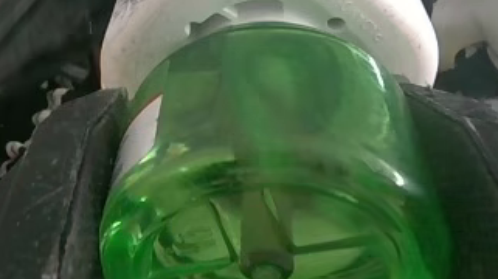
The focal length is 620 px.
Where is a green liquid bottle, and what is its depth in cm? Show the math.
Location: (276, 233)
Edge pixels: (110, 194), (432, 194)
Size in pixels = 432 - 110 = 322 px
Physical size ~ 3.8 cm
Depth = focal length * physical size / size in pixels = 620 * 3.8 / 322 = 7.3 cm
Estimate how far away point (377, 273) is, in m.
0.075
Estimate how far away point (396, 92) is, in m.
0.087
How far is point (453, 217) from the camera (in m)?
0.074
